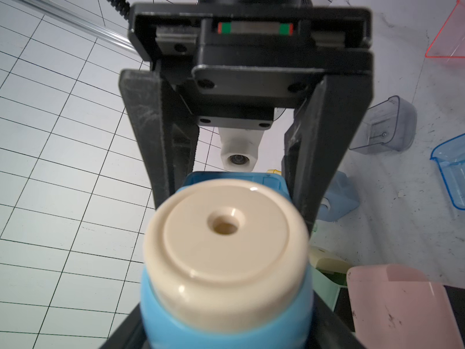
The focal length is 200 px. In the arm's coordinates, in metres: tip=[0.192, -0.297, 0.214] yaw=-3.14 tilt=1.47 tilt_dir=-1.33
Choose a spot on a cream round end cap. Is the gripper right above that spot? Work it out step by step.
Cream round end cap: at (214, 226)
Where the gripper would land: (419, 320)
Offset right in the picture ≈ 0.040 m, ignoring height (the point only appears left of the landing spot because of the viewpoint)
Offset up in the picture ≈ 0.001 m
Picture right, in the arm's axes = (cos(yaw), sin(yaw)) = (cos(-3.14), sin(-3.14)) = (-1.000, -0.002)
Picture up, in the arm's axes = (-sin(yaw), cos(yaw)) = (0.002, -1.000)
Move = offset right × picture right + offset up × picture up = 0.040 × (-1.000, -0.002) + 0.001 × (0.002, -1.000) = (-0.040, -0.001) m
Goal = tip + move = (0.192, -0.297) + (-0.040, -0.001) = (0.152, -0.298) m
Length of the move = √((-0.040)² + (-0.001)²) = 0.040 m
Lined up (within 0.02 m)? 0.040 ≥ 0.02, so no
